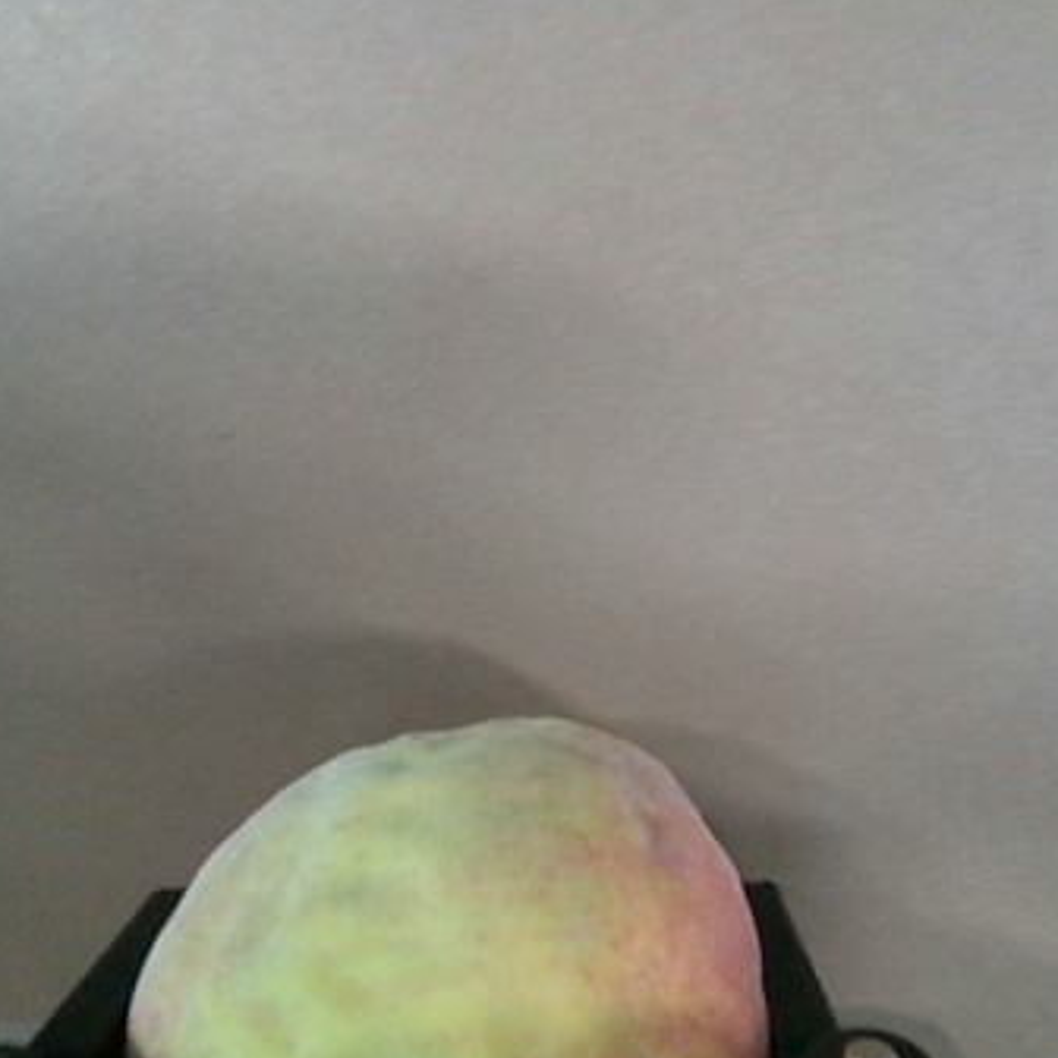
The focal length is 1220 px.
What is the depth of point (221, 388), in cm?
17.1
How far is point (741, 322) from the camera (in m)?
0.16
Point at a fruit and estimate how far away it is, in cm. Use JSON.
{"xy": [451, 999], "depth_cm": 10.9}
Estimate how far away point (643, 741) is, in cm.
17.0
